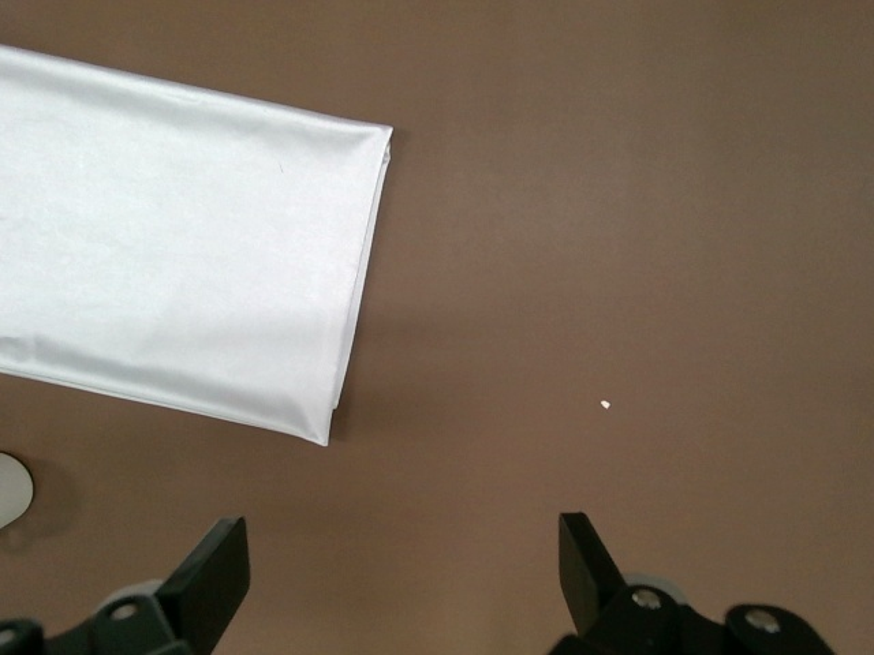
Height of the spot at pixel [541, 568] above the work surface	0.0 inches
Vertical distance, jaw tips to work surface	16.9 inches
